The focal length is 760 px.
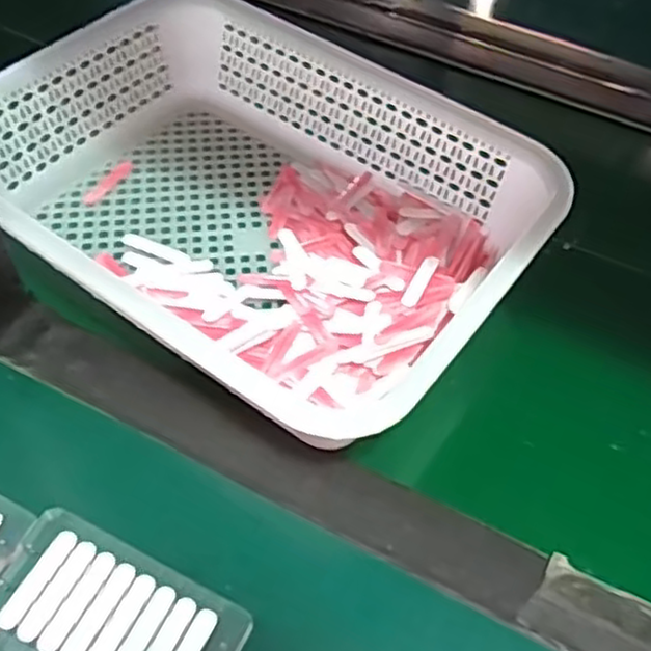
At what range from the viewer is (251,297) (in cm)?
51.0

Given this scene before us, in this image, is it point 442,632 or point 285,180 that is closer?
point 442,632

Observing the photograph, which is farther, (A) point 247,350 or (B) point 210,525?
(A) point 247,350

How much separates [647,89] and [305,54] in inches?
12.65

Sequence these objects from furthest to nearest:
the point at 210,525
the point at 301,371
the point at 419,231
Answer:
the point at 419,231
the point at 301,371
the point at 210,525

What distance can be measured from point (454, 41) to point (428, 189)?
230mm

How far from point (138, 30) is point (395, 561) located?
17.02 inches

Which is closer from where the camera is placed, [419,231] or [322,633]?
[322,633]

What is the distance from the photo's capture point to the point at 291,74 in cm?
58.4

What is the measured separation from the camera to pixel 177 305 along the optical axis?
490 millimetres

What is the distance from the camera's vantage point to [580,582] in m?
0.404

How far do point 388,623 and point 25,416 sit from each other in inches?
9.27

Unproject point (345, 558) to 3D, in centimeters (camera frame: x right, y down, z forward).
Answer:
(1.1, 12.1, 40.5)

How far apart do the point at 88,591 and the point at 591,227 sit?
0.420m

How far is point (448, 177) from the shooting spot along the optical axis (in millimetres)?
544

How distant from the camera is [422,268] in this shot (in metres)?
0.502

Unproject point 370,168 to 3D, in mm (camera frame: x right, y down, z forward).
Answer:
(34, -121, 582)

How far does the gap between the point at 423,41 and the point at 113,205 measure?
13.24 inches

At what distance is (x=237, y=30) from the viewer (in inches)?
23.17

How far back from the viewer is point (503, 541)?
41.8 cm

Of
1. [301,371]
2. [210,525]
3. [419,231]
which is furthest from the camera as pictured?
[419,231]

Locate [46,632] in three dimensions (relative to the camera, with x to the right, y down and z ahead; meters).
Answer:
(-0.132, 0.145, 0.369)

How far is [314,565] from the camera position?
0.401 metres
